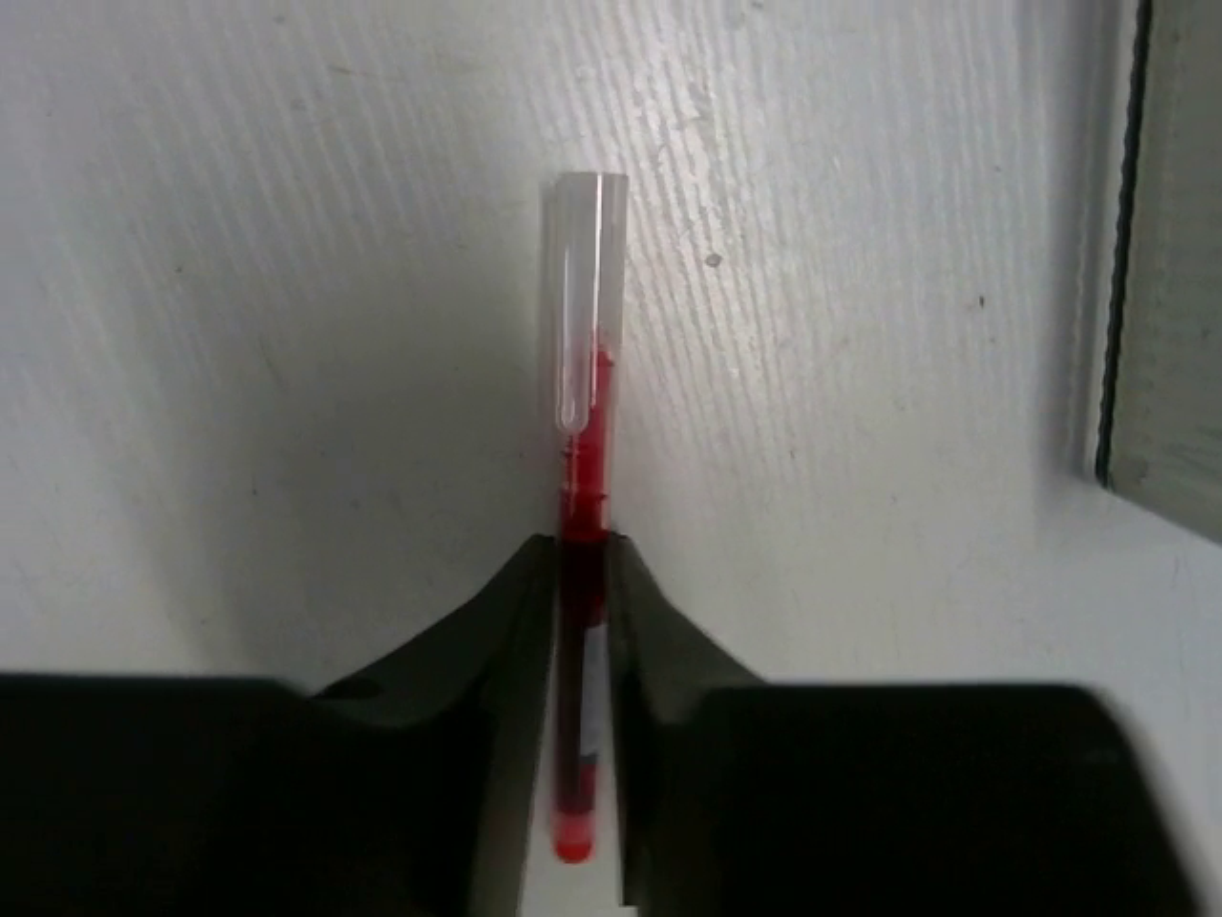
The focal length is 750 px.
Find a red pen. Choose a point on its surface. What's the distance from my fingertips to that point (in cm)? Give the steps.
Where the fingertips would meet: at (579, 553), depth ≈ 14.9 cm
Red pen: at (592, 199), depth ≈ 13.3 cm
Forward = object depth - fingertip depth = 13.3 - 14.9 = -1.6 cm
Right of the fingertips ≈ 0.3 cm
Down from the fingertips ≈ -6.5 cm
Distance = √(forward² + right² + down²) = √((-1.6)² + 0.3² + (-6.5)²) = 6.7 cm
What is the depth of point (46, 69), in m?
0.119
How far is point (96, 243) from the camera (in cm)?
12.7
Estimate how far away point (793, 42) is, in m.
0.129
